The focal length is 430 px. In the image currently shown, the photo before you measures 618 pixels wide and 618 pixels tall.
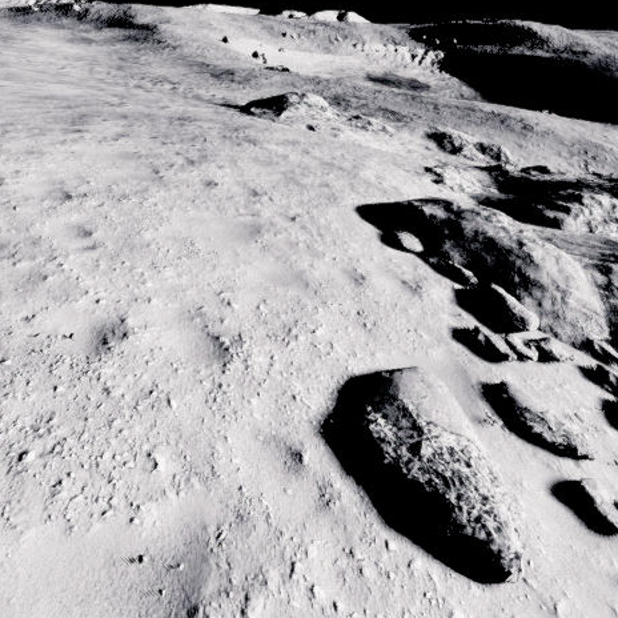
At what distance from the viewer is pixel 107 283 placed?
474 cm

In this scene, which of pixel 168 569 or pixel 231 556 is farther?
pixel 231 556

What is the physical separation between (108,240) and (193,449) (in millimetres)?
3516

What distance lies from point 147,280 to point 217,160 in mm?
6992

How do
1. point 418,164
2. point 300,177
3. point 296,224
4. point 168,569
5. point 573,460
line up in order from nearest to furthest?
point 168,569 < point 573,460 < point 296,224 < point 300,177 < point 418,164

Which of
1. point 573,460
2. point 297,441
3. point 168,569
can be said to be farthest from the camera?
point 573,460

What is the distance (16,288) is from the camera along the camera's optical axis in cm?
416

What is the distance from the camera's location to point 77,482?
2851 mm

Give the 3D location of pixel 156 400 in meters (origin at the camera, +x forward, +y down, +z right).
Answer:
(3.63, 0.77, -1.32)

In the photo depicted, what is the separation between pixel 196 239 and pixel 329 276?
2183mm

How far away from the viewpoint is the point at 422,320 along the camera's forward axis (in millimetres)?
6712

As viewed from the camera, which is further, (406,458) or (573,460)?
(573,460)

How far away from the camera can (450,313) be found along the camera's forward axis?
7.34m

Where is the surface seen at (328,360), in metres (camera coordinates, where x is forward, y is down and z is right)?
(4.99, 0.56, 0.20)

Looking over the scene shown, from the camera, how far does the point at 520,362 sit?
682cm

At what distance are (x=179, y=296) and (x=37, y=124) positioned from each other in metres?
8.49

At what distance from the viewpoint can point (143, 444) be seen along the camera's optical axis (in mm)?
3261

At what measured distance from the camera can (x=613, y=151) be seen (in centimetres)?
4491

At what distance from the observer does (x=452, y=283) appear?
28.4ft

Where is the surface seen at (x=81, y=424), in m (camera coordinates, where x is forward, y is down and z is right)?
(3.19, 0.87, -1.74)

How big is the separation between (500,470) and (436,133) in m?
35.5

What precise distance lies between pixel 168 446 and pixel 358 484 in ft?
5.25

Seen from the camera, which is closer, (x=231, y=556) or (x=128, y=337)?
(x=231, y=556)
